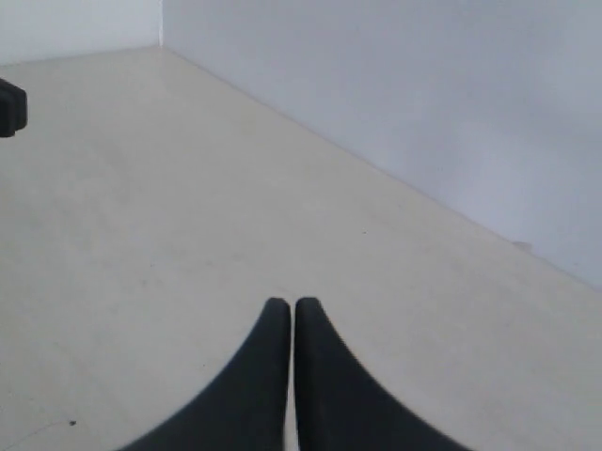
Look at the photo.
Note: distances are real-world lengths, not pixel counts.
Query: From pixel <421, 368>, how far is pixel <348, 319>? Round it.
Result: 8 centimeters
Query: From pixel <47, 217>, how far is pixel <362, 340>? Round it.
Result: 35 centimeters
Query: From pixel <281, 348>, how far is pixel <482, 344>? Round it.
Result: 40 centimeters
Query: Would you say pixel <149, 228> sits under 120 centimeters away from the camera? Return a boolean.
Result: True
